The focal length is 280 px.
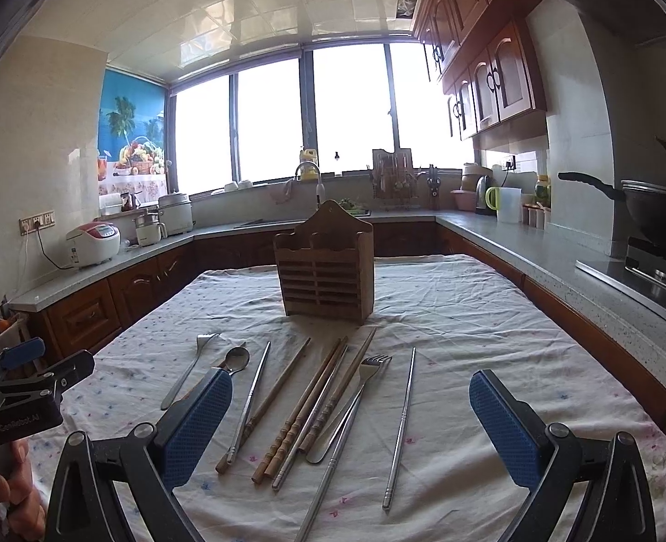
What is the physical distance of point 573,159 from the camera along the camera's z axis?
1.947 feet

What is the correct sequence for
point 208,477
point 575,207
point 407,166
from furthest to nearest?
point 407,166 > point 575,207 > point 208,477

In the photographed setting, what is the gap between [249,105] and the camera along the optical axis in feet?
6.782

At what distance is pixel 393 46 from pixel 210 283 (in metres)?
2.315

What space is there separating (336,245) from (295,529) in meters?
0.401

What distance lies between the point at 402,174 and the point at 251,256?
1.054m

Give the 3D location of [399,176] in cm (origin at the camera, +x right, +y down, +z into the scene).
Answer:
(41.5, -60.7, 170.4)

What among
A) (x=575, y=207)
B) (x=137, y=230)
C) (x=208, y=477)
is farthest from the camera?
(x=137, y=230)

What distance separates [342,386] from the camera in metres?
0.282

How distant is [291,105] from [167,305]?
203.6 cm

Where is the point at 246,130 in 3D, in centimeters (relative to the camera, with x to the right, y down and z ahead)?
(-74.8, -119.9, 213.1)

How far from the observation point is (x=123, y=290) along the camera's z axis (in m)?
1.036

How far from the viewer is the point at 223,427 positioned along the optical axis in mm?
231

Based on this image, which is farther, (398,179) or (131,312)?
(398,179)

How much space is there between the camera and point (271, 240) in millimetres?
1550

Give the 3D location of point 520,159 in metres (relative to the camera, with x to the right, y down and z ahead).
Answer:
(1.072, -0.668, 1.289)

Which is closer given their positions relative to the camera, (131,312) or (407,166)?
(131,312)

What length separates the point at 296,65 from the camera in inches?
75.65

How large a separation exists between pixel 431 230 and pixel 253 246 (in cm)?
97.8

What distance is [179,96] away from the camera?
206.6cm

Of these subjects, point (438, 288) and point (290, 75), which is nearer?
point (438, 288)

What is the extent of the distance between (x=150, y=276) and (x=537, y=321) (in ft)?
5.012

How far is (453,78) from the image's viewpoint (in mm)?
1365
